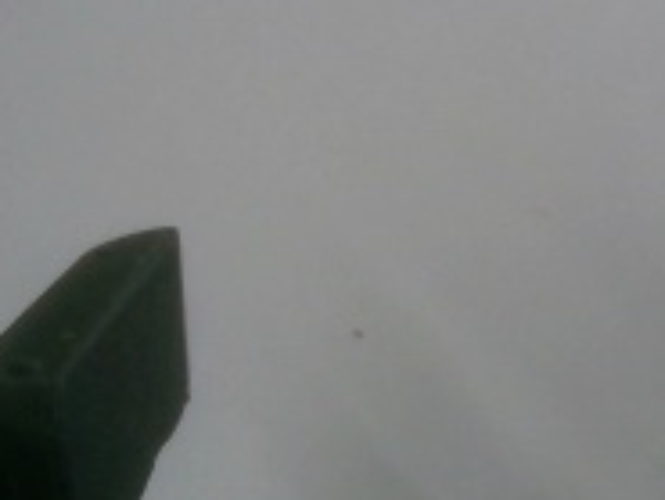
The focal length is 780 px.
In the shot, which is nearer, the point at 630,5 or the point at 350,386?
the point at 350,386

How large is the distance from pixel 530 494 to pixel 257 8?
183 mm

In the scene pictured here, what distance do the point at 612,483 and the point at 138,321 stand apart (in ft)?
0.418

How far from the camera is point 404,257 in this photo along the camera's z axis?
209 millimetres

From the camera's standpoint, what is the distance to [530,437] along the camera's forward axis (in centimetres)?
17.9

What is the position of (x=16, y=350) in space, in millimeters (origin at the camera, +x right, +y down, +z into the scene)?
(-28, 9, 73)

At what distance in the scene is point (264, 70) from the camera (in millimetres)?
253

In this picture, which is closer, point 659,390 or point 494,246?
point 659,390

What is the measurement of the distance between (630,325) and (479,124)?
76 mm

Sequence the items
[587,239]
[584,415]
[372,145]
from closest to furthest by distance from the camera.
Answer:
[584,415] → [587,239] → [372,145]

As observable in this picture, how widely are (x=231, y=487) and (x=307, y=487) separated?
17 millimetres

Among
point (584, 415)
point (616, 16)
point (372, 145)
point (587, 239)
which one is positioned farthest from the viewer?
point (616, 16)

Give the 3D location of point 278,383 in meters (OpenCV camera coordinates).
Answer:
(-0.013, 0.032, 0.192)

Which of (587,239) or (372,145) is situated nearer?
(587,239)

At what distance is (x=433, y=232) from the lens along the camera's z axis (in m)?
0.213

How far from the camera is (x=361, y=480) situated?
0.177m

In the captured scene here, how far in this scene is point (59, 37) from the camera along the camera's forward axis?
268 millimetres

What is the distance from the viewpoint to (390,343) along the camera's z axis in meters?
0.195

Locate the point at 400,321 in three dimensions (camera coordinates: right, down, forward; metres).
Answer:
(0.018, 0.018, 0.198)

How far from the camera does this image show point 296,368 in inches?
7.62

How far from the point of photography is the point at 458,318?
19.8 cm

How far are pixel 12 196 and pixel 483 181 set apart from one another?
0.446 feet
